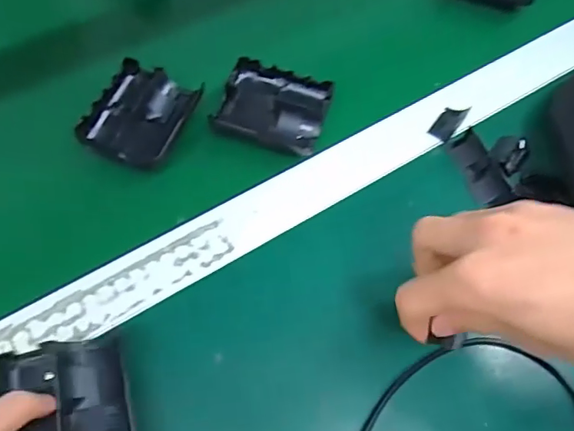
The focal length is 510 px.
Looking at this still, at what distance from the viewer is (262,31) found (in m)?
0.565

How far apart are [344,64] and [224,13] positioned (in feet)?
0.461

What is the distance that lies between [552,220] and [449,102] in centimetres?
20.1

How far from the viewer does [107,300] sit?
1.055ft

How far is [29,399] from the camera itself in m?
0.244

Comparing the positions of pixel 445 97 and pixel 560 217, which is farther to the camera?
pixel 445 97

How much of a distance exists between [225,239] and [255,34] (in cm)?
30.5

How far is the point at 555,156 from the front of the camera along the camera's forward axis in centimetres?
35.8

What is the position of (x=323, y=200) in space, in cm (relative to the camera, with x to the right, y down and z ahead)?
(2.6, -1.0, 36.6)

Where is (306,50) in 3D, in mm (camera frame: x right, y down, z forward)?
(21, -182, 567)

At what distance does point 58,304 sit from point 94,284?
2.4 cm

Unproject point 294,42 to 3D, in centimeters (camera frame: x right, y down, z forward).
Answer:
(0.8, -19.1, 56.8)

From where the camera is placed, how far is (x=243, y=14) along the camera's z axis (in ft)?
1.831

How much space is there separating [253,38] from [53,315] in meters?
0.373

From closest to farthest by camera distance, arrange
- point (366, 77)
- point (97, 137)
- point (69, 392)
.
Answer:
point (69, 392)
point (97, 137)
point (366, 77)

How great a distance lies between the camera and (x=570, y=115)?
374mm

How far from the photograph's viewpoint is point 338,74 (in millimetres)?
566

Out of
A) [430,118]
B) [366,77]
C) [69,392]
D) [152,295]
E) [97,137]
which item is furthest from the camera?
[366,77]

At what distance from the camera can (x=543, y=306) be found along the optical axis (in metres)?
0.215

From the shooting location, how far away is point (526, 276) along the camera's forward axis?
8.69 inches

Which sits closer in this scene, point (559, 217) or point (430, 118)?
point (559, 217)

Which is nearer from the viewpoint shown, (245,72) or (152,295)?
(152,295)

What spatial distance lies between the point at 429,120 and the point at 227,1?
0.900ft
